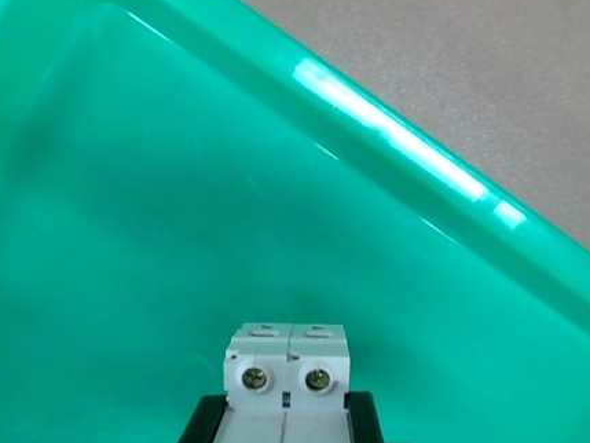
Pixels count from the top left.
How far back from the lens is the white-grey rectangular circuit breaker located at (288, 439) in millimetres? 137 millimetres.
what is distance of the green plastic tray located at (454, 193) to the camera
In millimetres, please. 181 millimetres.
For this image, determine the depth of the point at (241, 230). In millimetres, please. 215 millimetres.
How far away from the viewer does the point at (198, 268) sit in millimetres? 219 millimetres.
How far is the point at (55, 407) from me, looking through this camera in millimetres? 232 millimetres.
